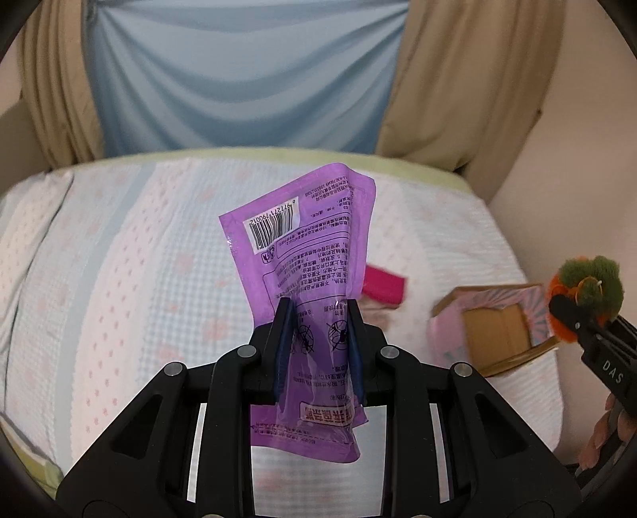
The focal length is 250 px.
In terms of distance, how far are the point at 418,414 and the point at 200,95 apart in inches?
39.61

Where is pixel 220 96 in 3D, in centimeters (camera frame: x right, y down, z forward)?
(-36.0, -55.6, 71.6)

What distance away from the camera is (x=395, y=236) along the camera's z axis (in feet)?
1.961

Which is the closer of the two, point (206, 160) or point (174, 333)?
point (174, 333)

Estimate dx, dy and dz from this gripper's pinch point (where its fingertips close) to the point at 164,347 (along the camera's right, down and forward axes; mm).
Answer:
(-287, 153, 228)

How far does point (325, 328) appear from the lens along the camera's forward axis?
0.352ft

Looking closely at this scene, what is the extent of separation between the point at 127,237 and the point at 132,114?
2.076ft

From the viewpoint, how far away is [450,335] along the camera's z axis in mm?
385

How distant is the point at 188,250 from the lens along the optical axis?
19.23 inches

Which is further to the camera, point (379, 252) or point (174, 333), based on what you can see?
point (379, 252)

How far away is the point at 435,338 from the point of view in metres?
0.429

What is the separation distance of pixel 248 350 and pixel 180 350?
39.8 cm

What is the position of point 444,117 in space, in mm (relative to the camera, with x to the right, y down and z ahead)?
(442, -452, 677)

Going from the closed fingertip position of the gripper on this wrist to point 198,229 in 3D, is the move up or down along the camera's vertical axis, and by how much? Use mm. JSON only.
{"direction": "up", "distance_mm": 76}

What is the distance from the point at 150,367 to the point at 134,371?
1.60 inches

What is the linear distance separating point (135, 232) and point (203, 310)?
0.299 meters

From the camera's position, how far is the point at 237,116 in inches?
31.05

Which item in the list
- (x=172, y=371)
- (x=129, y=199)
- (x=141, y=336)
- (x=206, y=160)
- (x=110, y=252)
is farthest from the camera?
(x=206, y=160)

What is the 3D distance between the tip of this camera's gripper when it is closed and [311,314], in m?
0.018

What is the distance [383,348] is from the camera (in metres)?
0.077

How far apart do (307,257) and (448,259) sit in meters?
0.571

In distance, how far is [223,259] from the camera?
1.615 feet

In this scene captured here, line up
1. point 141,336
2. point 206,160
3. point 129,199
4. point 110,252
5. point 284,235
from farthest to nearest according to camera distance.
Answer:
1. point 206,160
2. point 129,199
3. point 110,252
4. point 141,336
5. point 284,235

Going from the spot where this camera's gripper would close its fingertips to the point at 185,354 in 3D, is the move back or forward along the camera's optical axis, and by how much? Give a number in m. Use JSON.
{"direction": "forward", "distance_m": 0.232}

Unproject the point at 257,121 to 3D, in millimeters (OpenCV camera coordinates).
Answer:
(-230, -475, 813)

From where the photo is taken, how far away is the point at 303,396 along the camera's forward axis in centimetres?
10.4
